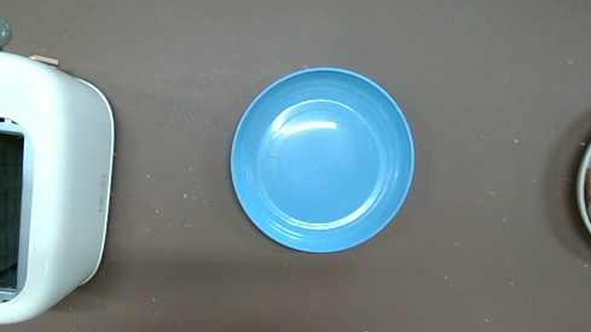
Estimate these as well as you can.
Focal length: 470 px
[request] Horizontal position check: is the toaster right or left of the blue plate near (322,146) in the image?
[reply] Left.
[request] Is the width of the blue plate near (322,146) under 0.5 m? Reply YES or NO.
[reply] YES.
